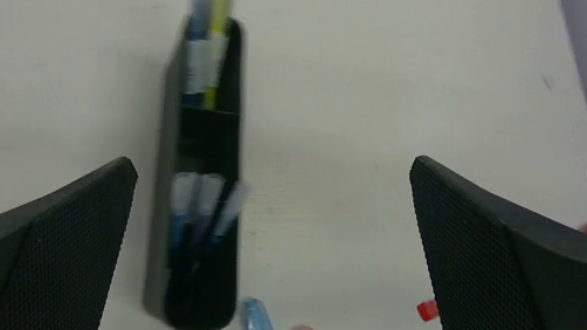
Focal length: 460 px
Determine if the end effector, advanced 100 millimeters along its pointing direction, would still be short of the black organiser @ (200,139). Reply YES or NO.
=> YES.
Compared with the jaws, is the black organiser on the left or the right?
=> left
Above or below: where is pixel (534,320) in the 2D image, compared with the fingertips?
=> Below.
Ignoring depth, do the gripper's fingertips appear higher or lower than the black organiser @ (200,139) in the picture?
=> Lower.
